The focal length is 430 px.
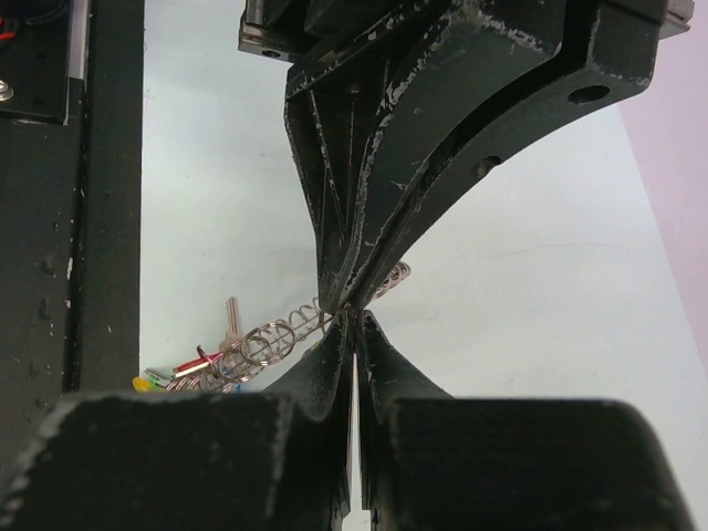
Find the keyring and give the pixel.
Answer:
(278, 335)

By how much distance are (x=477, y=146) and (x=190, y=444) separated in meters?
0.104

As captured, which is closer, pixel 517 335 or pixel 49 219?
pixel 49 219

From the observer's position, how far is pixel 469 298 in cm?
44.4

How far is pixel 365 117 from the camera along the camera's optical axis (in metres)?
0.136

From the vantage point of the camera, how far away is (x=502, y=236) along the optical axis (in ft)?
1.619

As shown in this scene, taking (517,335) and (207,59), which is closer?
(207,59)

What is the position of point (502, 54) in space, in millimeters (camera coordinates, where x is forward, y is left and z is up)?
(83, -28, 41)

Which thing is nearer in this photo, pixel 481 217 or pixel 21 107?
pixel 21 107

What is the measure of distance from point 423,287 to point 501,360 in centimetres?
11.4

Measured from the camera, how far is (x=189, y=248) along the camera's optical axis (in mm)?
329

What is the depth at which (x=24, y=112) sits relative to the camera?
29.9cm

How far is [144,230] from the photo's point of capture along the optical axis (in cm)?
31.7

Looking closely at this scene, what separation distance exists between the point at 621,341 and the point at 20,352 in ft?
1.974

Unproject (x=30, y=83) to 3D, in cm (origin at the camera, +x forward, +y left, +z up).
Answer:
(30.5, 23.4, 13.2)

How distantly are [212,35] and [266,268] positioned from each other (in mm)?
225

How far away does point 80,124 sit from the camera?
0.315 metres

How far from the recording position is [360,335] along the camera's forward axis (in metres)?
0.114
